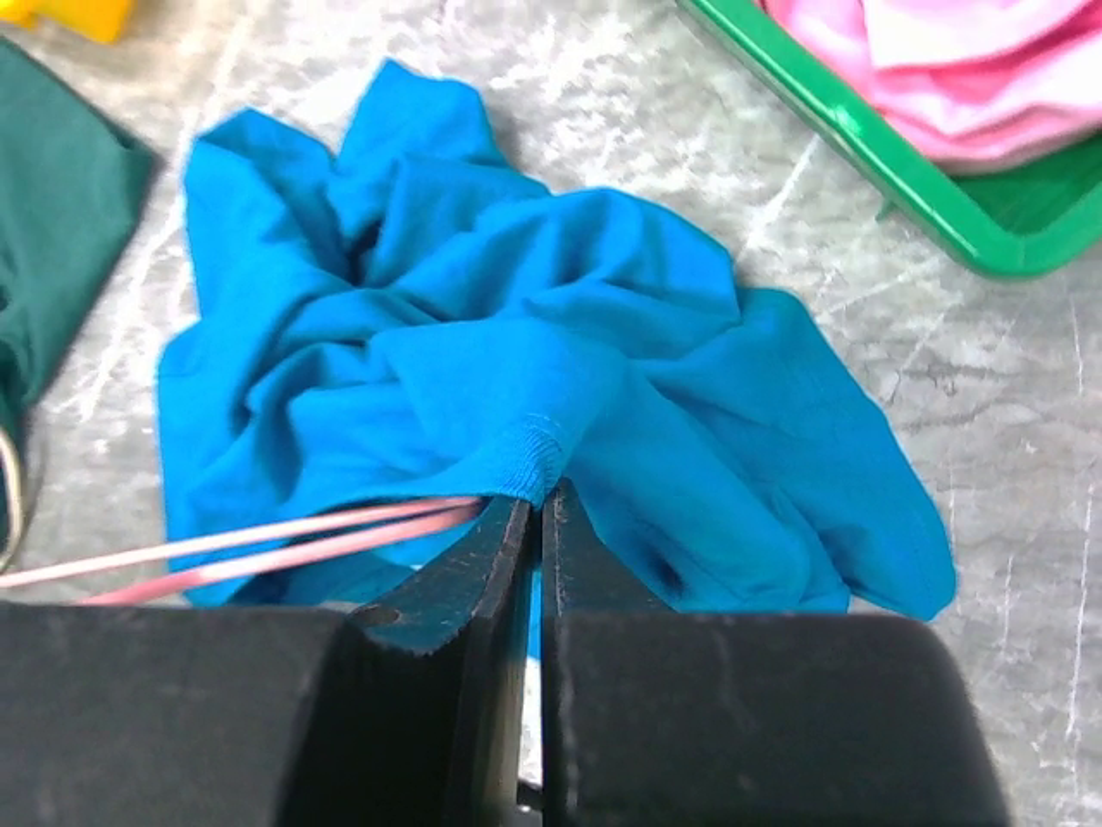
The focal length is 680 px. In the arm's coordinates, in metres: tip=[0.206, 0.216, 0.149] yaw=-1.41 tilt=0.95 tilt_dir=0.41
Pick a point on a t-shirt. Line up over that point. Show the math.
T-shirt: pixel (536, 453)
Where the gripper would land: (664, 463)
Error right in the picture ≈ 0.003 m
Error up in the picture ≈ 0.009 m
Picture right, in the arm's axes = (cos(yaw), sin(yaw)) = (cos(-1.41), sin(-1.41)) = (0.160, -0.987)
Picture up, in the arm's axes = (-sin(yaw), cos(yaw)) = (0.987, 0.160)
Move = error right × picture right + error up × picture up = 0.003 × (0.160, -0.987) + 0.009 × (0.987, 0.160) = (0.009, -0.002) m
Goal = tip + move = (0.206, 0.216) + (0.009, -0.002) = (0.215, 0.214) m
Distance to move = √(0.009² + (-0.002)²) = 0.009 m
Lined up before moving (within 0.02 m)? 0.009 < 0.02, so yes
